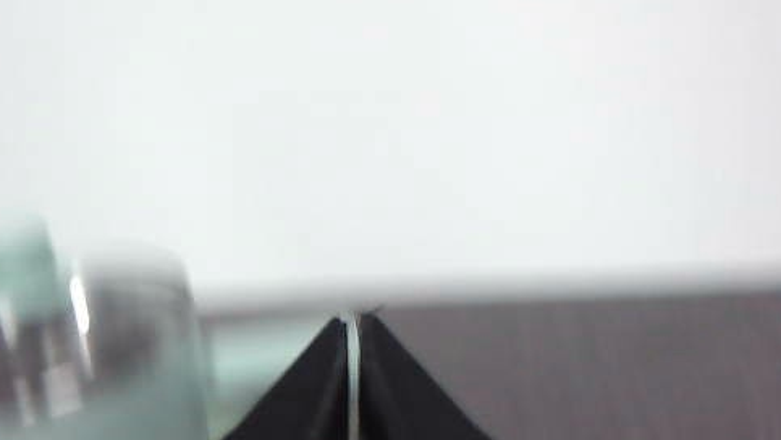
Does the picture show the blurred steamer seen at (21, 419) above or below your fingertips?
Below
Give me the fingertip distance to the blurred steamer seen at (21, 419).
Roughly 9.0 inches
